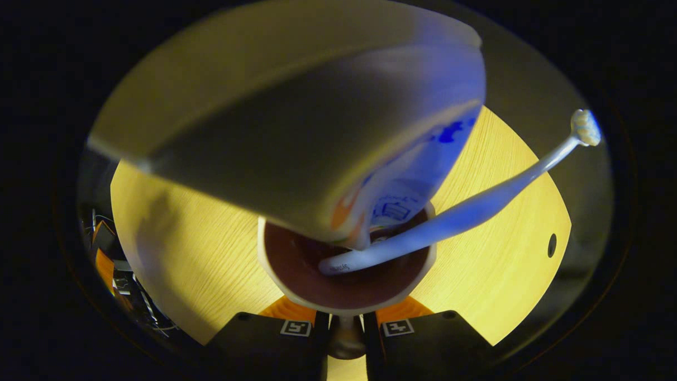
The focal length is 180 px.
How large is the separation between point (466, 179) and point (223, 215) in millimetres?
292

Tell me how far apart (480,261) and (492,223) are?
0.057 m

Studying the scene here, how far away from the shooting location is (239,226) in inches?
6.82

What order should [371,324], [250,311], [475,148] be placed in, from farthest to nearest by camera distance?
1. [475,148]
2. [250,311]
3. [371,324]

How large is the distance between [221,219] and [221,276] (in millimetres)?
80

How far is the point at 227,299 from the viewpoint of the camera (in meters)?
0.148

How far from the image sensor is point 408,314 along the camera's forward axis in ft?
0.216

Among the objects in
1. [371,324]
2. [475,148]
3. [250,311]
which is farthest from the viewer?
[475,148]

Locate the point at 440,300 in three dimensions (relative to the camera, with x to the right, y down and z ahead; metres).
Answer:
(0.114, 0.140, 0.141)

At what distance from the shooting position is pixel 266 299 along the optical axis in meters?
0.150

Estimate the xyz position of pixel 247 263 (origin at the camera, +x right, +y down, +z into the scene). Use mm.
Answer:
(-99, 88, 162)

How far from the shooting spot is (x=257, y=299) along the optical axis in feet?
0.491

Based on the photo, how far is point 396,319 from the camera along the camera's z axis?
62 mm

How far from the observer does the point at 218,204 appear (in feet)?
0.596

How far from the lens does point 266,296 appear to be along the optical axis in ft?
0.495

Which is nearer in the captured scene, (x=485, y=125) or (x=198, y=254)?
(x=198, y=254)

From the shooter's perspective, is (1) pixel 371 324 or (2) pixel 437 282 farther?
(2) pixel 437 282

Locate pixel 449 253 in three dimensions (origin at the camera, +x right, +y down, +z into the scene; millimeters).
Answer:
(120, 76, 156)

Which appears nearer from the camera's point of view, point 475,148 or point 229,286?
point 229,286

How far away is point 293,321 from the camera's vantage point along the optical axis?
61mm

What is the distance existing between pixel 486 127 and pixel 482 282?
10.24 inches

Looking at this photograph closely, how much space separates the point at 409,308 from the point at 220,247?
20.1 centimetres

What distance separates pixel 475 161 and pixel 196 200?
0.373 m
